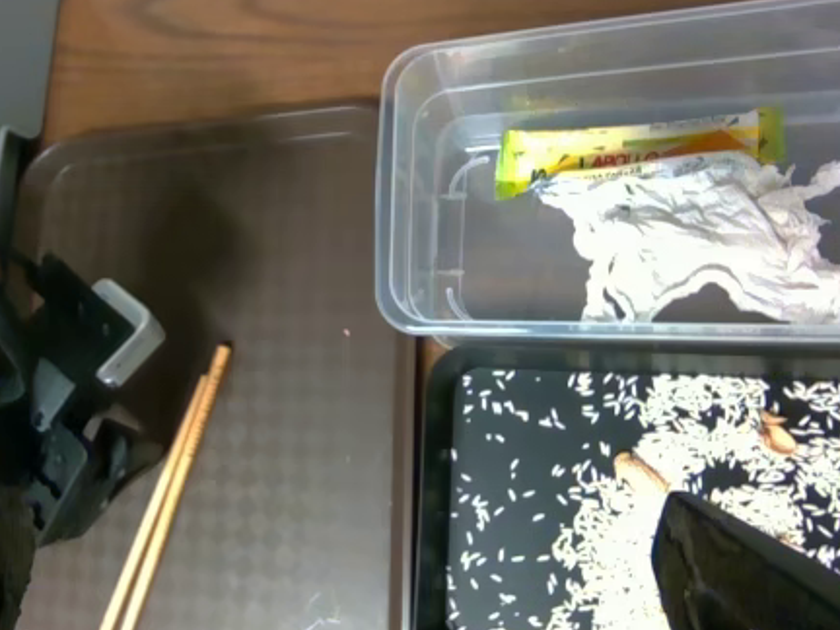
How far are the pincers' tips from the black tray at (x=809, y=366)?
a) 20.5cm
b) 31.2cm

b

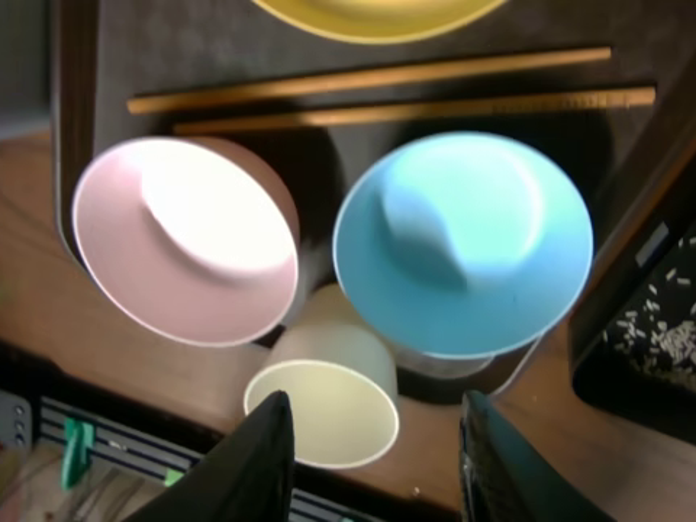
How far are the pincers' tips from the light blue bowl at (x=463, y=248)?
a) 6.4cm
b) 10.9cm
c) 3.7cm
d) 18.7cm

d

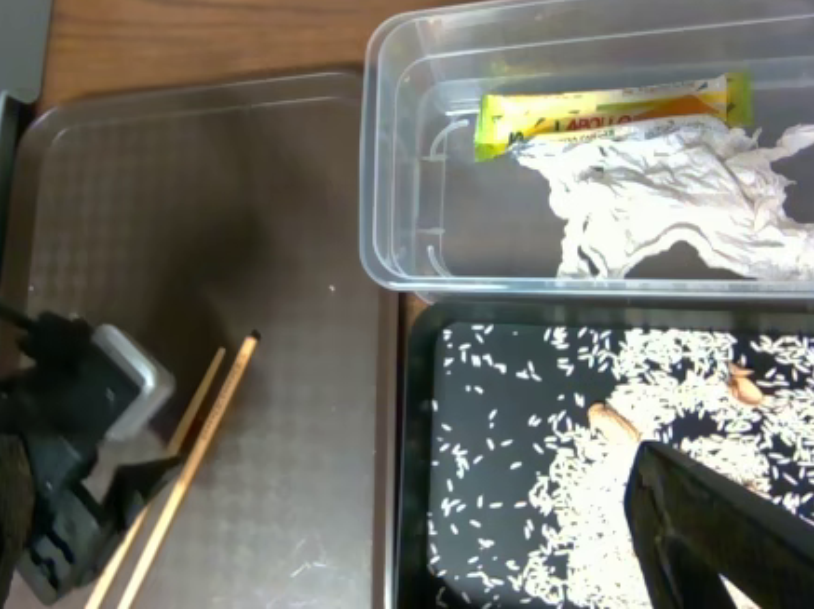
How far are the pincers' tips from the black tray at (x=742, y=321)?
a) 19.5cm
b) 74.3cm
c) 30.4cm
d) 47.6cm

c

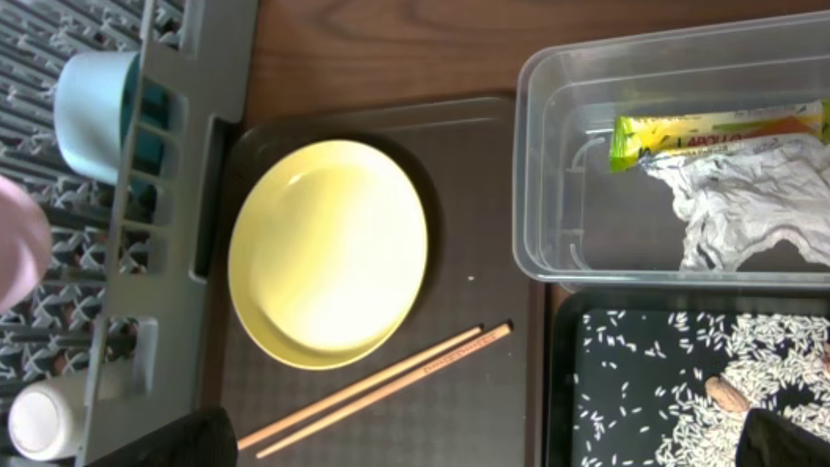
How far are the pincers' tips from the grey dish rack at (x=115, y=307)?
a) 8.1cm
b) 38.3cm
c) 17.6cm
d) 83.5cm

b

